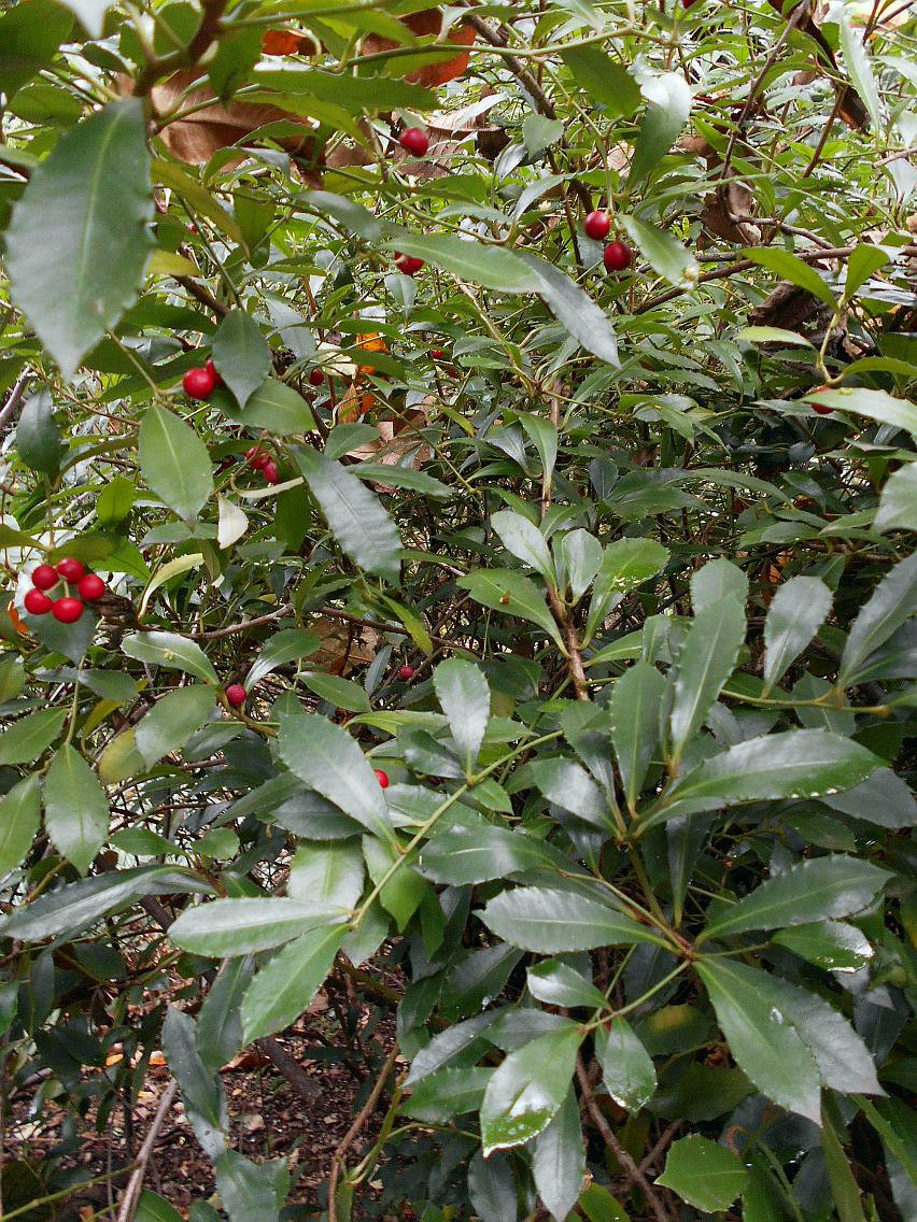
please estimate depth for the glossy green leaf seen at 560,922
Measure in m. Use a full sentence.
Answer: Along the camera's viewing axis, the glossy green leaf seen at 560,922 is 0.377m out.
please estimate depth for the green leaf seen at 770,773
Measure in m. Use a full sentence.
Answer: Along the camera's viewing axis, the green leaf seen at 770,773 is 0.375m out.
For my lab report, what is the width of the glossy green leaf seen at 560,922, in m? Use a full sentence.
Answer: The span of the glossy green leaf seen at 560,922 from edge to edge is 0.020m.
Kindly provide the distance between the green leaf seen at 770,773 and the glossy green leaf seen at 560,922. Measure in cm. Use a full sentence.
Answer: The distance separating the green leaf seen at 770,773 and the glossy green leaf seen at 560,922 is roughly 8.1cm.
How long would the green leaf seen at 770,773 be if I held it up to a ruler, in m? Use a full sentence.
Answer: The span of the green leaf seen at 770,773 along its longest direction is 0.075m.
